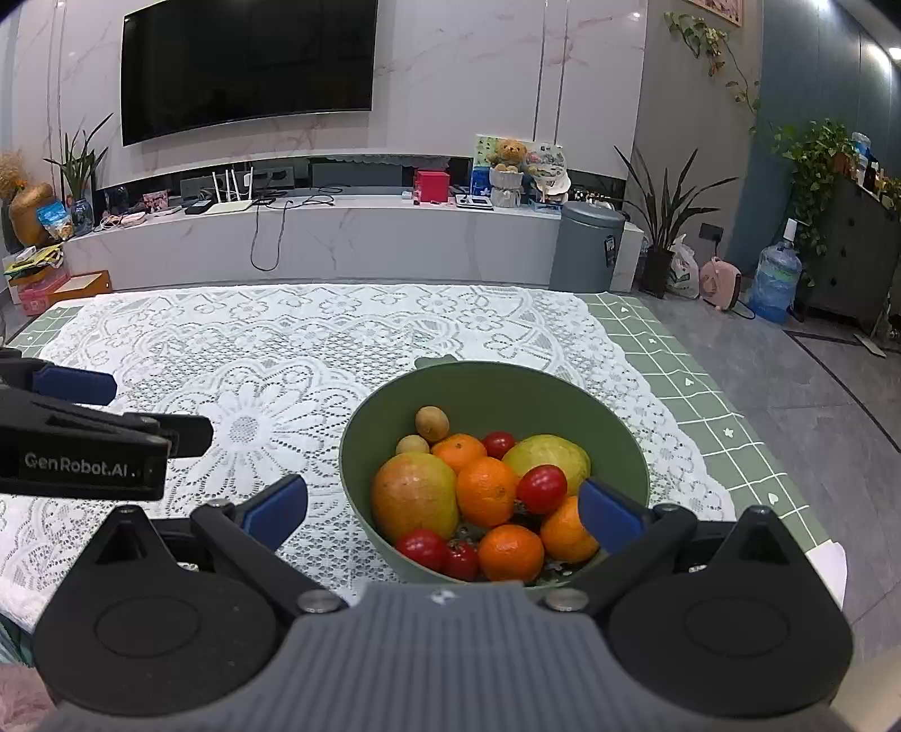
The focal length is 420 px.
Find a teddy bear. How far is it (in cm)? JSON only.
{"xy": [510, 155], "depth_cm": 158.8}
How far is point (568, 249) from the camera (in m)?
1.500
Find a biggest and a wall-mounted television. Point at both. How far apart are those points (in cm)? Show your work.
Biggest: pixel (414, 495), depth ~ 25.8 cm
Wall-mounted television: pixel (248, 62), depth ~ 122.7 cm
Offset across the image ~ 157.7 cm
Depth offset = 122.7 - 25.8 = 96.9 cm
Straight-line distance = sqrt(offset across the image**2 + depth offset**2) = sqrt(157.7**2 + 96.9**2) = 185.1 cm
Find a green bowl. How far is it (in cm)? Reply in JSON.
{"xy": [614, 428], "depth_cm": 28.8}
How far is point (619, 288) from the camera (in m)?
1.778
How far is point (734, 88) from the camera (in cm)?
139.5
